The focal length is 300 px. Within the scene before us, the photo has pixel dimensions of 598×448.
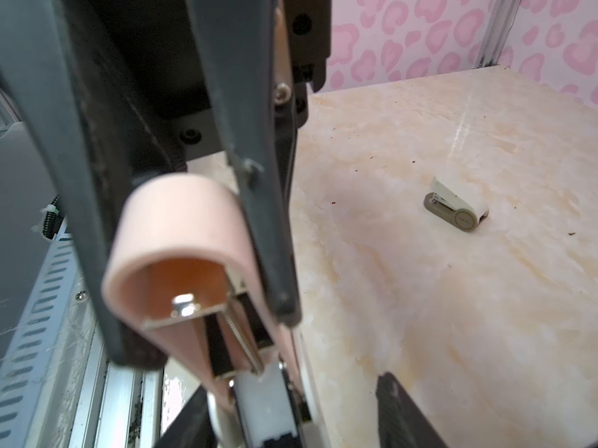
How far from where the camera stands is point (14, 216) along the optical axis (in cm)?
37.3

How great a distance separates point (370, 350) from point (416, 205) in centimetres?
18.8

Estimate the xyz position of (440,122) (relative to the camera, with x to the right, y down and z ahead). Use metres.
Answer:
(0.238, -0.161, 0.504)

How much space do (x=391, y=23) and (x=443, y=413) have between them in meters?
0.681

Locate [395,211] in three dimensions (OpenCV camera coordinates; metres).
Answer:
(0.117, -0.014, 0.362)

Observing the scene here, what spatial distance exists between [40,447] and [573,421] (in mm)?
375

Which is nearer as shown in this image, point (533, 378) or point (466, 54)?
point (533, 378)

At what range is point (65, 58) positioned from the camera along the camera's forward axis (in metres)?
0.054

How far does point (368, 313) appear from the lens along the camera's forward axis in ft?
0.897

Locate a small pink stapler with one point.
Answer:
(177, 224)

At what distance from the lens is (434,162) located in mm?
427

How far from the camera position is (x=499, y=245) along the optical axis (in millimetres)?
322

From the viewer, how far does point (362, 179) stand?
0.407 m

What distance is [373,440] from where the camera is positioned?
21.0 centimetres

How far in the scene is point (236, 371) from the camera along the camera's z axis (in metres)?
0.075

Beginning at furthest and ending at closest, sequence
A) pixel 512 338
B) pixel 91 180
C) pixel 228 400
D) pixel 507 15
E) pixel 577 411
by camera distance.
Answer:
pixel 507 15 > pixel 512 338 > pixel 577 411 > pixel 228 400 > pixel 91 180

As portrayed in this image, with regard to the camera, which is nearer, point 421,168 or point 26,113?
point 26,113

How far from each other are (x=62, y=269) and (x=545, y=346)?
18.05 inches
